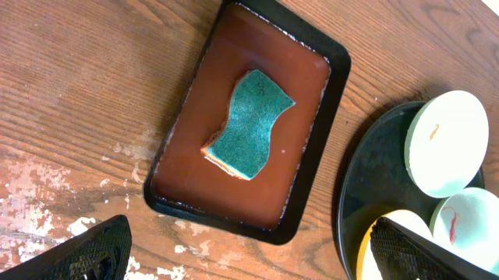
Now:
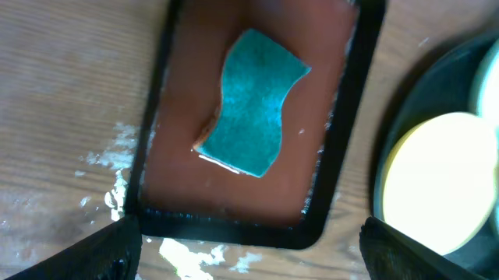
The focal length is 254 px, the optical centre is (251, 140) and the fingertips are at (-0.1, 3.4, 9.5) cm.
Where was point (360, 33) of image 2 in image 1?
[330, 85]
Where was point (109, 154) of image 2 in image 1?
[132, 146]
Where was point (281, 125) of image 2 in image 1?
[269, 142]
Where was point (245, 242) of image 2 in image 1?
[233, 231]
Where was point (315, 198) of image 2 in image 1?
[290, 206]
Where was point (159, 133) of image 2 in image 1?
[175, 135]
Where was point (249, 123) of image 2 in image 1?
[248, 135]
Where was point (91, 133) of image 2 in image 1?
[122, 127]
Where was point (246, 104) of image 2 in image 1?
[246, 121]
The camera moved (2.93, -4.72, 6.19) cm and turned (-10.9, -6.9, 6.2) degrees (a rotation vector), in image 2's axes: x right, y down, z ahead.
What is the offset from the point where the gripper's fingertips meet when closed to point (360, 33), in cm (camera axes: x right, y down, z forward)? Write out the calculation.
Match in image 1: (330, 85)
Lens distortion: small
Corrected for the turn = (330, 85) rotated by (10.9, 6.9, -6.2) degrees = (362, 16)
Shift in y = 16 - 33 = -17 px
Pixels from centre = 16 - 140 = -124 px
Depth = (focal length * move down - pixels from centre * move ahead) / shift = (254 * (-4.72) - (-124) * 6.19) / (-17) = (-1198.88 - (-767.56)) / (-17) = -431.32 / (-17) = 25.4 cm
Right of the camera = (x - centre x) * depth / focal length = (360 - 251) * 25.4 / 254 = 10.9 cm
Down from the camera = (y - centre y) * depth / focal length = (33 - 140) * 25.4 / 254 = -10.7 cm
Offset = (right, down, depth) - fingertips = (10.9, -10.7, 25.4) - (-0.1, 3.4, 9.5) = (11.0, -14.1, 15.9) cm
Between the fingers? no
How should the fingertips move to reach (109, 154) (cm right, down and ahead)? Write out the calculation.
Match in image 1: (132, 146)
Lens distortion: small
Corrected for the turn = (132, 146) rotated by (10.9, 6.9, -6.2) degrees = (165, 109)
Shift in x = 165 - 109 = 56 px
Pixels from centre = 165 - 251 = -86 px
Depth = (focal length * move right - pixels from centre * move ahead) / shift = (254 * 2.93 - (-86) * 6.19) / 56 = (744.22 - (-532.34)) / 56 = 1276.56 / 56 = 22.8 cm
Right of the camera = (x - centre x) * depth / focal length = (109 - 251) * 22.8 / 254 = -12.7 cm
Down from the camera = (y - centre y) * depth / focal length = (154 - 140) * 22.8 / 254 = 1.3 cm
Offset = (right, down, depth) - fingertips = (-12.7, 1.3, 22.8) - (-0.1, 3.4, 9.5) = (-12.6, -2.1, 13.3) cm
Between the fingers? no
